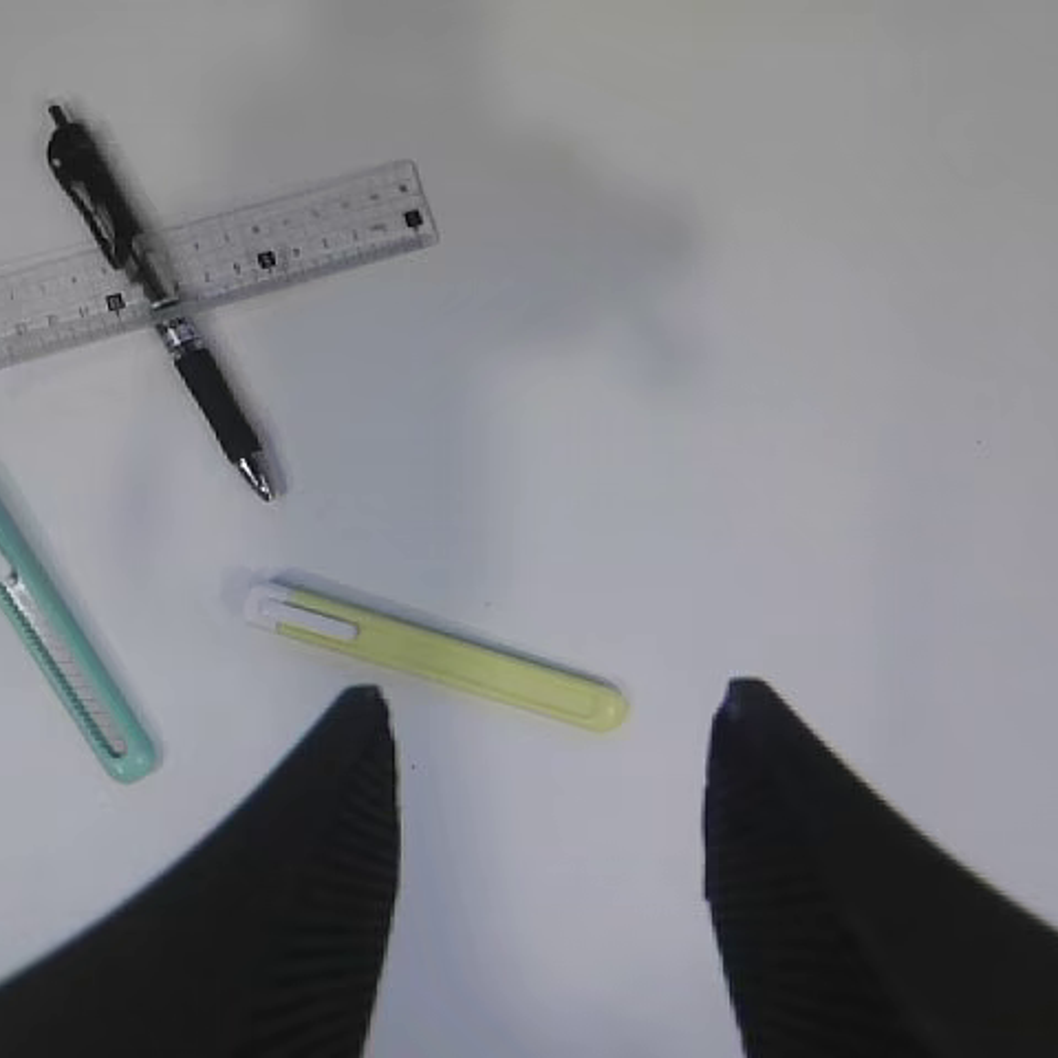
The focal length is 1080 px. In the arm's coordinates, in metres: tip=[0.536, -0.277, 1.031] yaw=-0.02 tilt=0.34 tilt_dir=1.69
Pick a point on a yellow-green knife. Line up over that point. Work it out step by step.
Yellow-green knife: pixel (386, 640)
Where the gripper would land: (565, 496)
Offset right in the image ≈ -0.058 m
Offset up in the image ≈ -0.045 m
Image right, in the arm's axes = (cos(yaw), sin(yaw)) = (cos(-0.02), sin(-0.02)) = (1.000, -0.020)
Image up, in the arm's axes = (-sin(yaw), cos(yaw)) = (0.020, 1.000)
Move = offset right × image right + offset up × image up = -0.058 × (1.000, -0.020) + (-0.045) × (0.020, 1.000) = (-0.059, -0.044) m
Target = tip + move = (0.536, -0.277) + (-0.059, -0.044) = (0.477, -0.321) m
Distance to move = √((-0.059)² + (-0.044)²) = 0.074 m
Already lined up (within 0.02 m)? 0.074 ≥ 0.02, so no
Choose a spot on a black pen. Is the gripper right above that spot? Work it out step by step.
Black pen: pixel (73, 155)
Where the gripper would land: (565, 496)
Offset right in the image ≈ -0.160 m
Offset up in the image ≈ 0.112 m
Image right, in the arm's axes = (cos(yaw), sin(yaw)) = (cos(-0.02), sin(-0.02)) = (1.000, -0.020)
Image up, in the arm's axes = (-sin(yaw), cos(yaw)) = (0.020, 1.000)
Move = offset right × image right + offset up × image up = -0.160 × (1.000, -0.020) + 0.112 × (0.020, 1.000) = (-0.158, 0.115) m
Target = tip + move = (0.536, -0.277) + (-0.158, 0.115) = (0.378, -0.162) m
Distance to move = √((-0.158)² + 0.115²) = 0.195 m
Lined up (within 0.02 m)? 0.195 ≥ 0.02, so no
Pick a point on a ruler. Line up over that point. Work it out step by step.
Ruler: pixel (14, 314)
Where the gripper would land: (565, 496)
Offset right in the image ≈ -0.176 m
Offset up in the image ≈ 0.060 m
Image right, in the arm's axes = (cos(yaw), sin(yaw)) = (cos(-0.02), sin(-0.02)) = (1.000, -0.020)
Image up, in the arm's axes = (-sin(yaw), cos(yaw)) = (0.020, 1.000)
Move = offset right × image right + offset up × image up = -0.176 × (1.000, -0.020) + 0.060 × (0.020, 1.000) = (-0.175, 0.064) m
Target = tip + move = (0.536, -0.277) + (-0.175, 0.064) = (0.361, -0.213) m
Distance to move = √((-0.175)² + 0.064²) = 0.186 m
Already lined up (within 0.02 m)? 0.186 ≥ 0.02, so no
